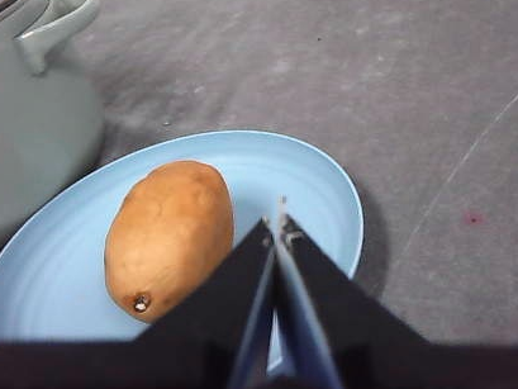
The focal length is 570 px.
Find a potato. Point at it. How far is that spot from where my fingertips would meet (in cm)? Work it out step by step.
Where the fingertips would meet: pixel (276, 231), depth ≈ 13.4 cm
Potato: pixel (170, 236), depth ≈ 25.3 cm
Forward = object depth - fingertip depth = 25.3 - 13.4 = 11.9 cm
Right of the fingertips ≈ -4.7 cm
Down from the fingertips ≈ 2.5 cm
Total distance = √(forward² + right² + down²) = √(11.9² + (-4.7)² + 2.5²) = 13.0 cm
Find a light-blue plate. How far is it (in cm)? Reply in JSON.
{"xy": [43, 293], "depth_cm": 30.7}
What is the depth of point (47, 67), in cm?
34.2
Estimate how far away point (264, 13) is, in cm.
62.0
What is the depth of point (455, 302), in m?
0.259
